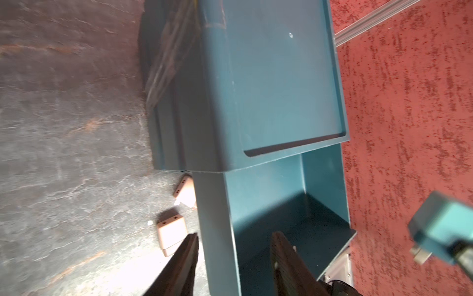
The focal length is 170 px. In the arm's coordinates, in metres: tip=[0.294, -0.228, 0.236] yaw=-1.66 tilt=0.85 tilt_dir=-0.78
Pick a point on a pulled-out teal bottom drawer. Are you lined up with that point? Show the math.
Pulled-out teal bottom drawer: at (286, 194)
Where the gripper would land if lowered straight down: (154, 197)
Gap right in the image ≈ 0.141 m
Gap up in the image ≈ 0.009 m
Image right, in the arm's axes = (cos(yaw), sin(yaw)) = (cos(-1.66), sin(-1.66)) = (-0.089, -0.996)
Image up, in the arm's axes = (-sin(yaw), cos(yaw)) = (0.996, -0.089)
Move = gap right * image right + gap up * image up = 0.141 * (-0.089, -0.996) + 0.009 * (0.996, -0.089) = (-0.004, -0.141) m
Target = tip + move = (0.294, -0.228) + (-0.004, -0.141) = (0.290, -0.369) m
Length of the move = sqrt((-0.004)^2 + (-0.141)^2) = 0.141 m
Lined up (within 0.02 m)? 0.141 >= 0.02, so no
